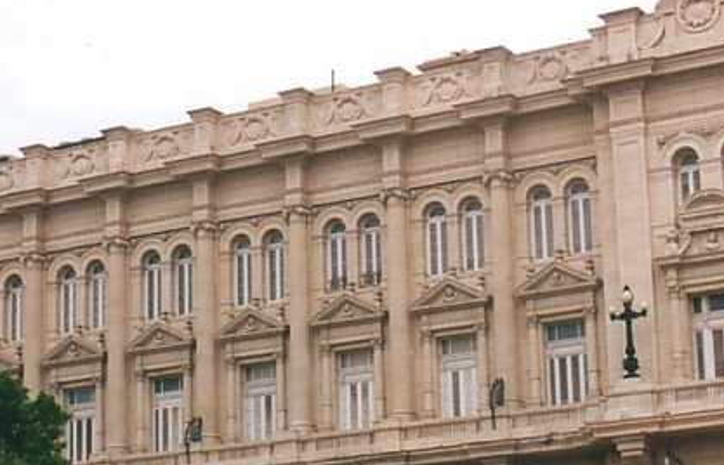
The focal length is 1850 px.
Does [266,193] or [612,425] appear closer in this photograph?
[612,425]

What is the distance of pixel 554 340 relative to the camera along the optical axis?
54449mm

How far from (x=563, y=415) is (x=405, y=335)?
568 centimetres

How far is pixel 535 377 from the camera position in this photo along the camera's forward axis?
54.1m

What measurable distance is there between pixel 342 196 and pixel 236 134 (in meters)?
4.64

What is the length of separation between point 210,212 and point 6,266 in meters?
8.75

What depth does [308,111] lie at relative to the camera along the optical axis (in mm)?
59517

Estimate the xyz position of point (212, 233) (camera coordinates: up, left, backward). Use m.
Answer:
(-0.03, 4.88, -60.31)

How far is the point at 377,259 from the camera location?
189ft

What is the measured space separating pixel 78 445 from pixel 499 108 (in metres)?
18.4

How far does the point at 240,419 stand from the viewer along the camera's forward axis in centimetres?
5882

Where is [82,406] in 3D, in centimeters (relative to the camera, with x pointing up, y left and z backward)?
(-587, 940, -6175)

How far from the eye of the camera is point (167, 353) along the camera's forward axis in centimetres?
6027

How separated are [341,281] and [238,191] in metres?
5.12

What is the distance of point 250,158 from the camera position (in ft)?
196

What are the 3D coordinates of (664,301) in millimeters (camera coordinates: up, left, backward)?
(-1927, -8454, -52008)

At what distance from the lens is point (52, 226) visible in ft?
209

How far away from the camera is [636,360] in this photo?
5021 centimetres

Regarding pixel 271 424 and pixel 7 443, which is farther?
pixel 271 424

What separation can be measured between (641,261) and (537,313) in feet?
12.5
